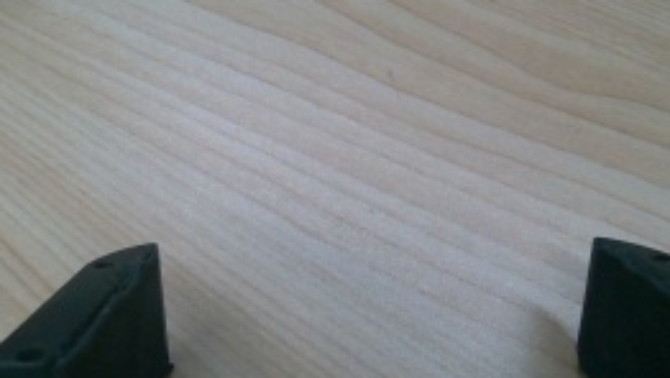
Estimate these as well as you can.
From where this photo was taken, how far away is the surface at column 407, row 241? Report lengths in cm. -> 11.6 cm
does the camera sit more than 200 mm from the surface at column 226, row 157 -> nope
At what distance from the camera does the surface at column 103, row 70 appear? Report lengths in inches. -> 5.6 in
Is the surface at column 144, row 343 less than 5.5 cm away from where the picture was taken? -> nope
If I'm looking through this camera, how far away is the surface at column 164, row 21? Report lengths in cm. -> 15.1 cm
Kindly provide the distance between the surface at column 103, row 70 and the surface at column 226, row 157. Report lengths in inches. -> 1.7 in
